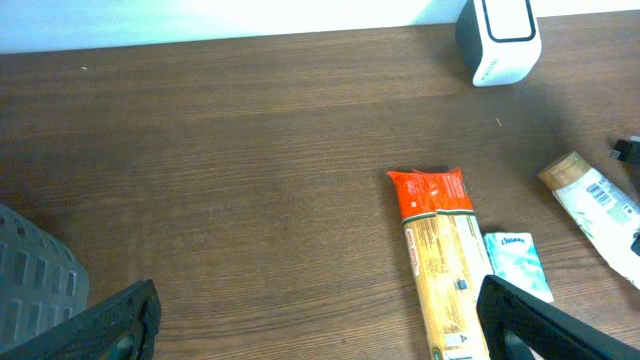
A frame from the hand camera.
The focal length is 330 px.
Determine whether the grey basket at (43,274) is within 200 mm of the end-effector fingertips.
a) No
b) Yes
a)
